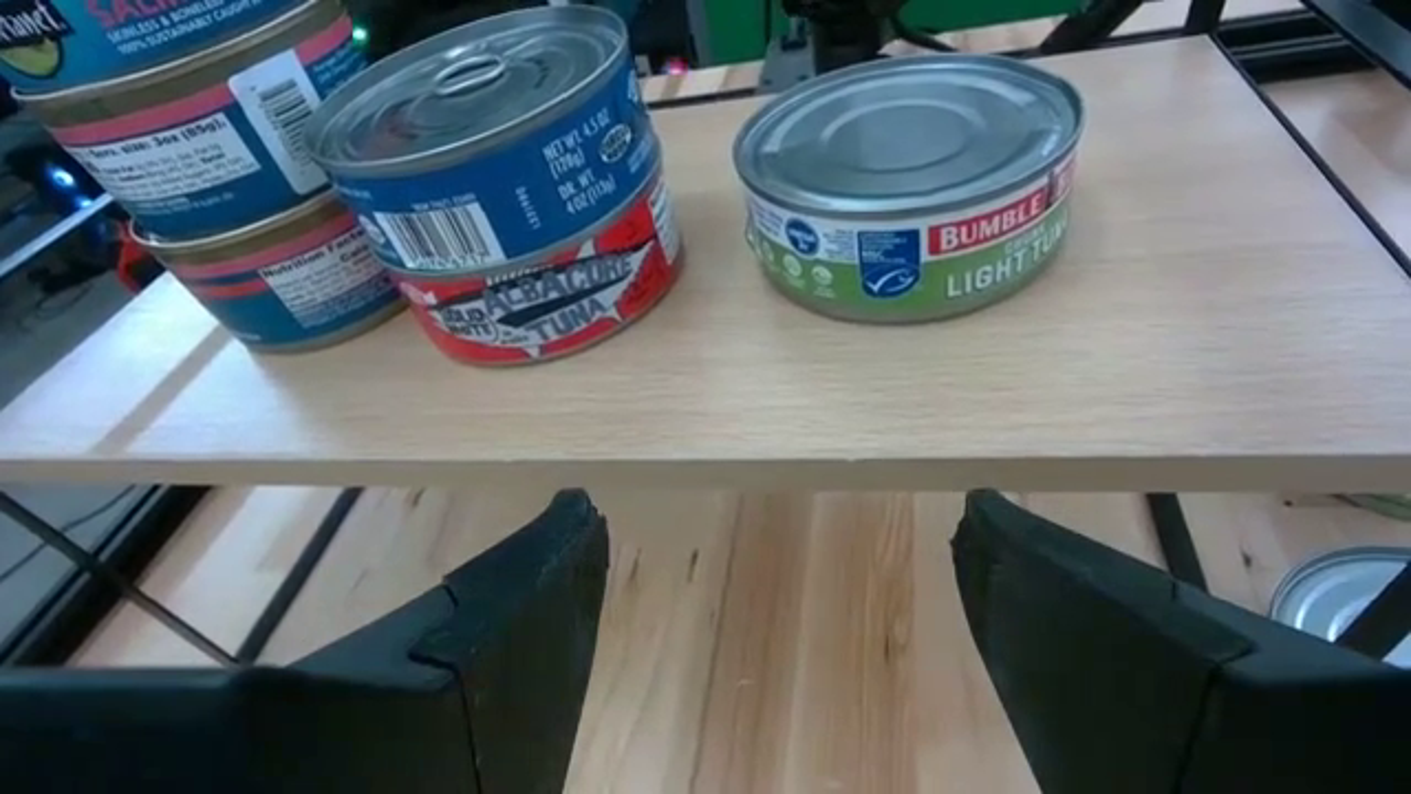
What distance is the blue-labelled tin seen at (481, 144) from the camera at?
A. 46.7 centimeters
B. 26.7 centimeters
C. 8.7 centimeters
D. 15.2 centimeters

D.

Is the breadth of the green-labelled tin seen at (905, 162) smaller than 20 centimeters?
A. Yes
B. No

A.

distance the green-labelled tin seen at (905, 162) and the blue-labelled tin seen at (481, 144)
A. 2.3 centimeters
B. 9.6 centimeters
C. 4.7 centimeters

B.

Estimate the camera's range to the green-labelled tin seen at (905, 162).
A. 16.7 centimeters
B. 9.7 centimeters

A.

